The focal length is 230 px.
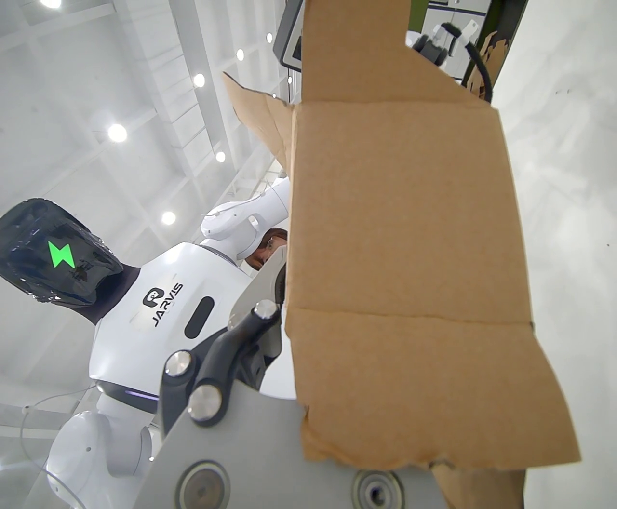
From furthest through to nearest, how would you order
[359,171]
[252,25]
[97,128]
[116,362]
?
1. [252,25]
2. [97,128]
3. [116,362]
4. [359,171]

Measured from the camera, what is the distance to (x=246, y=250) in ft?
1.897

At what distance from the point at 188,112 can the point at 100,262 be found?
513.6 cm

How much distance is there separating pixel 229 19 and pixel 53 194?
176.59 inches

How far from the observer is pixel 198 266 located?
415 millimetres

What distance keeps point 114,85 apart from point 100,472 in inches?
201.12

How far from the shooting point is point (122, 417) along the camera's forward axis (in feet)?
1.115

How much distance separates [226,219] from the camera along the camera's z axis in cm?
53.6

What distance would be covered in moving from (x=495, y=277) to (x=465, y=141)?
4.1cm

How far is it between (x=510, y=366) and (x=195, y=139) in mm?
5610

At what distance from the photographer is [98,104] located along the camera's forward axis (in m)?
3.408

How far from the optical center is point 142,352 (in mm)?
327

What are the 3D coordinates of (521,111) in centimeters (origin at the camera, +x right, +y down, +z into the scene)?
(34.2, -20.4, 31.3)

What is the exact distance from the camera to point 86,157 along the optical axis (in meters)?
3.441

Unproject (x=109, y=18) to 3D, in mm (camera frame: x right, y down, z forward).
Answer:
(-2836, -3418, 3072)

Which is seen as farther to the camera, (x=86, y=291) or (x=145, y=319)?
(x=86, y=291)

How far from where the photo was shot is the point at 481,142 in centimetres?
6.5

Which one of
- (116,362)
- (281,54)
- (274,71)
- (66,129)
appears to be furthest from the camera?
(274,71)

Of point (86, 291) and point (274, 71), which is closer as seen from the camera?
point (86, 291)

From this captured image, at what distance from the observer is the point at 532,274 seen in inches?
10.38

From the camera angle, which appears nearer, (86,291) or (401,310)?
(401,310)

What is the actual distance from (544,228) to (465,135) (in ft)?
1.033

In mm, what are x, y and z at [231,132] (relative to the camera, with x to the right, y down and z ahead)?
(-1575, -2650, 5364)
